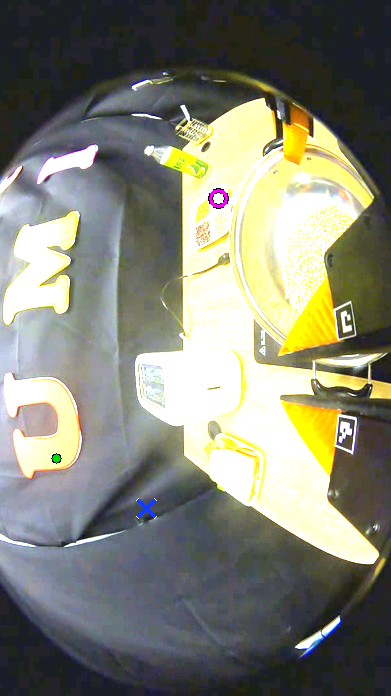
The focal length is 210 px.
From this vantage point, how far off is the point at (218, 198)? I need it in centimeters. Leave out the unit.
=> 41.1
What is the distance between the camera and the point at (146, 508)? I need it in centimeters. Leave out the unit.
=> 52.0
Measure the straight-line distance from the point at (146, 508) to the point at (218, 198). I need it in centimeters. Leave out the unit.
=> 91.7
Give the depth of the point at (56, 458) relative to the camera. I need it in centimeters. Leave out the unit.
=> 39.9
